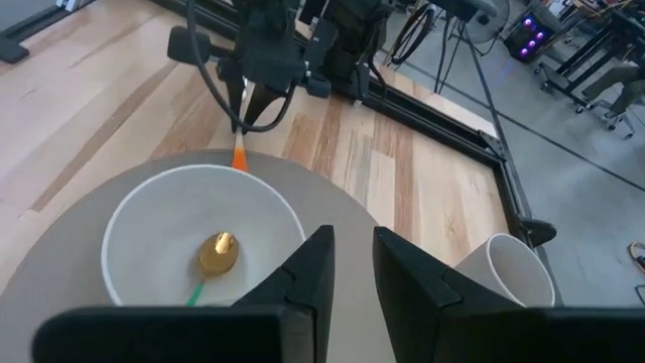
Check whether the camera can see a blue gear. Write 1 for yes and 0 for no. 0
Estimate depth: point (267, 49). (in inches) Around 12.4 inches.
